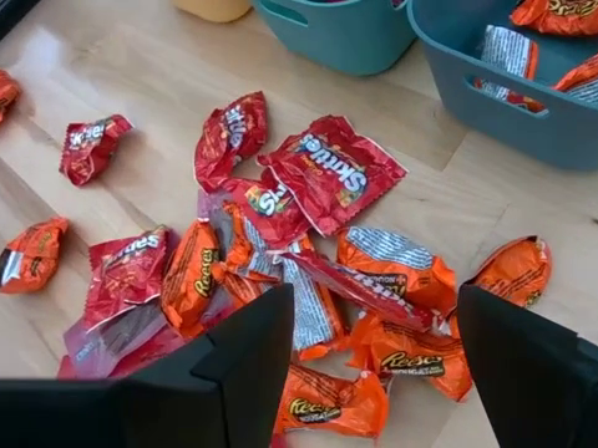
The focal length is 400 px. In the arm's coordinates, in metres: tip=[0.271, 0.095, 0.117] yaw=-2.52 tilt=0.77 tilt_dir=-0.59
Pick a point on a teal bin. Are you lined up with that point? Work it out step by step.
Teal bin: at (353, 35)
Going straight down, the gripper lands at: (429, 332)
Error right in the image: about -0.032 m
Error up in the image: about 0.183 m
Image right, in the arm's axes = (cos(yaw), sin(yaw)) = (cos(-2.52), sin(-2.52)) = (-0.813, -0.582)
Image up, in the arm's axes = (-sin(yaw), cos(yaw)) = (0.582, -0.813)
Move = error right * image right + error up * image up = -0.032 * (-0.813, -0.582) + 0.183 * (0.582, -0.813) = (0.133, -0.130) m
Target = tip + move = (0.271, 0.095) + (0.133, -0.130) = (0.404, -0.035) m
Length of the move = sqrt(0.133^2 + (-0.130)^2) = 0.186 m
Lined up (within 0.02 m)? 0.186 >= 0.02, so no
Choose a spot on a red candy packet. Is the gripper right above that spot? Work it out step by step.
Red candy packet: at (92, 137)
Going straight down, the gripper lands at: (429, 332)
Error right in the image: about -0.268 m
Error up in the image: about 0.166 m
Image right, in the arm's axes = (cos(yaw), sin(yaw)) = (cos(-2.52), sin(-2.52)) = (-0.813, -0.582)
Image up, in the arm's axes = (-sin(yaw), cos(yaw)) = (0.582, -0.813)
Move = error right * image right + error up * image up = -0.268 * (-0.813, -0.582) + 0.166 * (0.582, -0.813) = (0.314, 0.021) m
Target = tip + move = (0.271, 0.095) + (0.314, 0.021) = (0.585, 0.116) m
Length of the move = sqrt(0.314^2 + 0.021^2) = 0.315 m
Lined up (within 0.02 m)? 0.315 >= 0.02, so no
